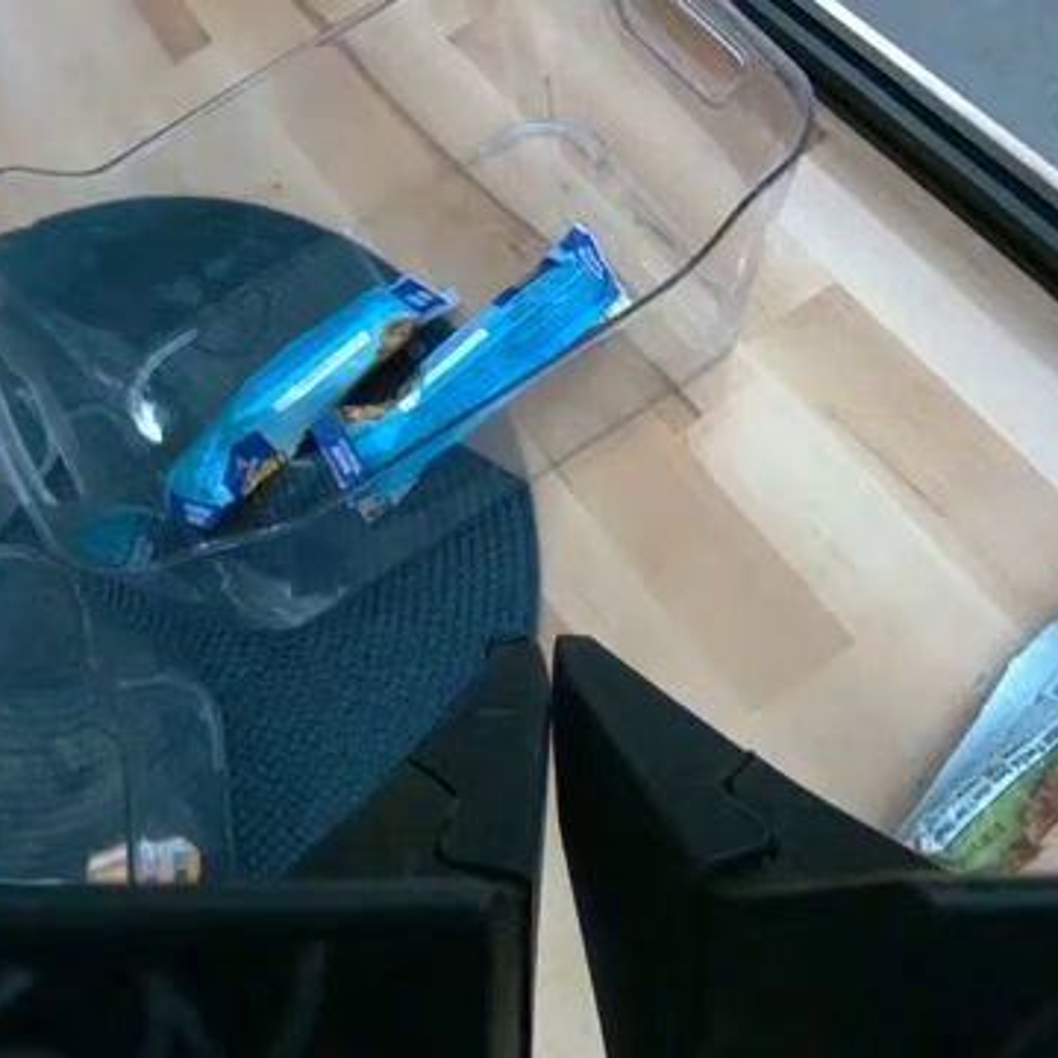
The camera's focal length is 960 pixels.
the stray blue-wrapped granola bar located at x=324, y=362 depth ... 36.0 cm
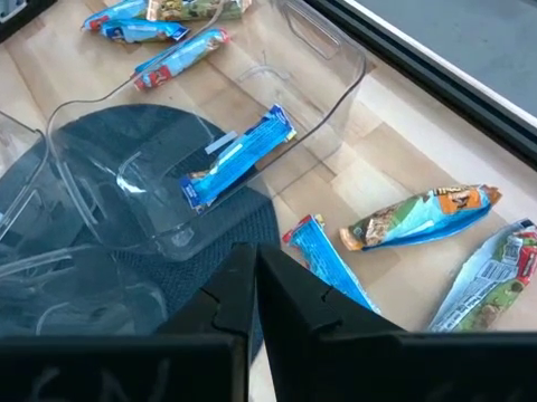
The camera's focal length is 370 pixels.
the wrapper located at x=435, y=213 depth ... 30.6 cm
